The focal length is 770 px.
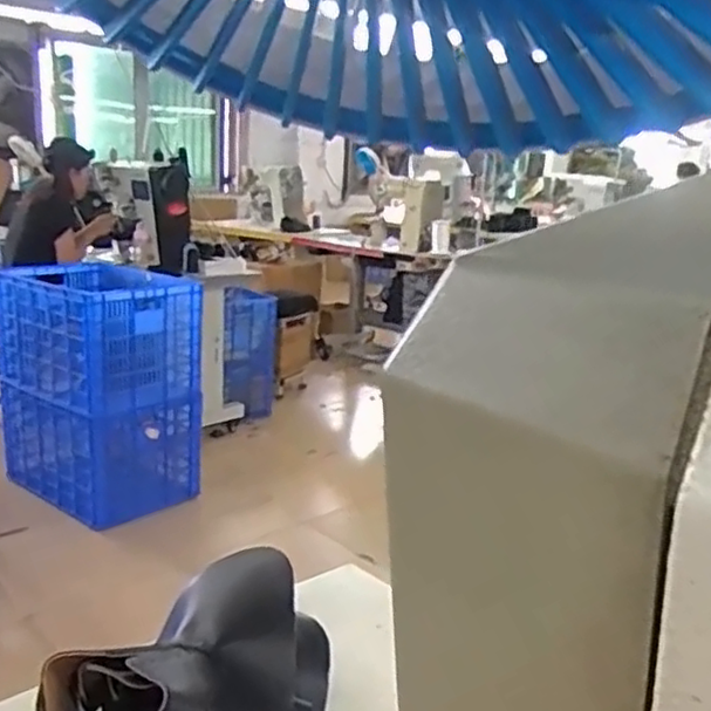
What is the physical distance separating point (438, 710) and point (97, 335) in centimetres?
242.6

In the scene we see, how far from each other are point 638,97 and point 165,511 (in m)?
2.805

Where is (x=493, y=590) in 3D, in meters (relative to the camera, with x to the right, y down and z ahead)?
(0.026, 0.044, 0.143)

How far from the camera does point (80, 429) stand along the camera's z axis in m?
2.579

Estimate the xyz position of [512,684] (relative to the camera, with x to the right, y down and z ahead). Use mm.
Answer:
(31, 64, 149)

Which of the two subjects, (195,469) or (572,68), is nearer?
(572,68)

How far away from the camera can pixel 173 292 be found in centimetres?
256.7

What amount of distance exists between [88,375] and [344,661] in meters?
2.045

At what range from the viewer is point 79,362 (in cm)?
247.3

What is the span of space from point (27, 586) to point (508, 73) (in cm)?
223.0

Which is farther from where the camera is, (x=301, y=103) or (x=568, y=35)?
(x=301, y=103)

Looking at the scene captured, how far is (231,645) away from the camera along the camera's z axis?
1.759 feet

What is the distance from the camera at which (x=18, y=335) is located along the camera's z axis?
2.573 metres

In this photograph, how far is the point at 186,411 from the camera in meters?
2.662

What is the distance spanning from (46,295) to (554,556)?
8.336 ft

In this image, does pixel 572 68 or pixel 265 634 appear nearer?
pixel 572 68

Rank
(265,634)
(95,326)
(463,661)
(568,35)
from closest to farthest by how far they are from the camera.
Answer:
(568,35)
(463,661)
(265,634)
(95,326)

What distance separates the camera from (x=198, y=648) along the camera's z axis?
0.533 meters

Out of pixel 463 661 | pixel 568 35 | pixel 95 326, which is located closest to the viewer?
pixel 568 35

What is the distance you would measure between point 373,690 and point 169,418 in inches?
83.18

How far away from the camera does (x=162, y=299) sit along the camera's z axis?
8.227 ft

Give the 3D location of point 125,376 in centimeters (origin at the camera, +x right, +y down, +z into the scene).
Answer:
(-76.2, 7.1, 249.7)

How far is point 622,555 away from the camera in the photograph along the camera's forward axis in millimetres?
117
